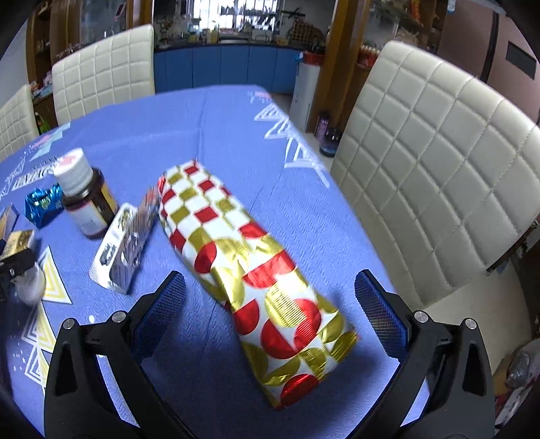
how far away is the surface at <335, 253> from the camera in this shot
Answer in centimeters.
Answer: 15.2cm
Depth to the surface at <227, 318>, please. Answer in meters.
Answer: 0.112m
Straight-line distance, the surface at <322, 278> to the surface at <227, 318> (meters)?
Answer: 0.069m
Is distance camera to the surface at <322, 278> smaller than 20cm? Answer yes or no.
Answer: Yes
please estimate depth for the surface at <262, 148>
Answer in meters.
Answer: 0.228m
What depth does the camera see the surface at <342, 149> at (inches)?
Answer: 17.0in
